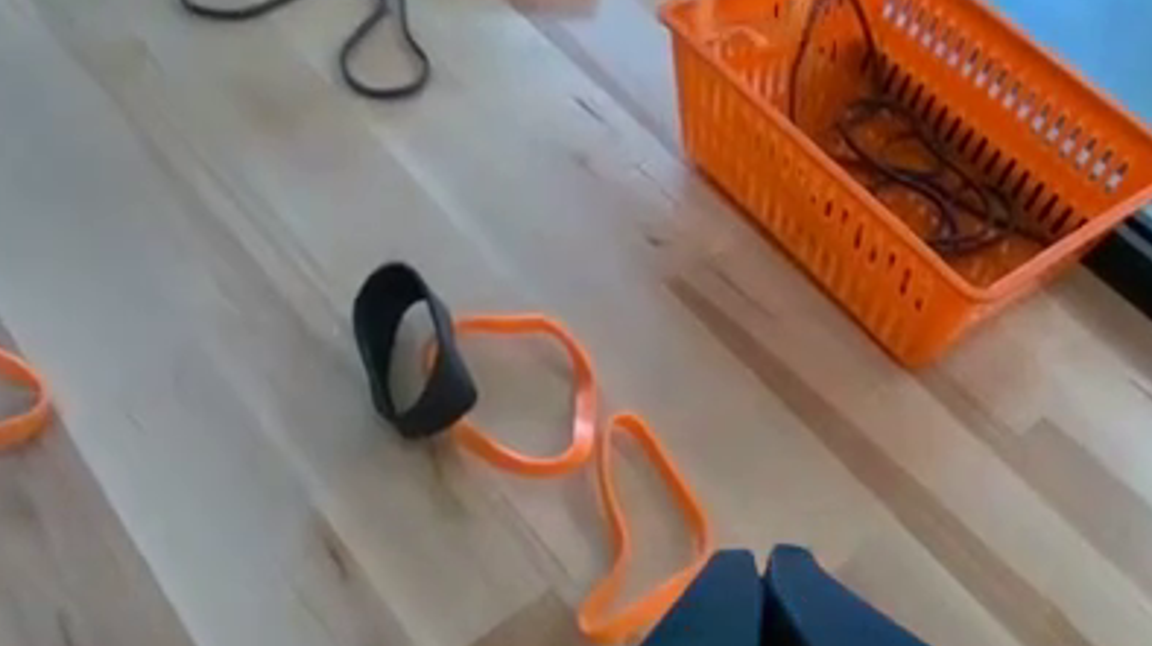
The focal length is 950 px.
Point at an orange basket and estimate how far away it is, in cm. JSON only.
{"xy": [1042, 135], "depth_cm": 34.2}
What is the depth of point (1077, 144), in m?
0.333
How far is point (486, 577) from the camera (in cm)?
26.0
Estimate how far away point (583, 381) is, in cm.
29.5
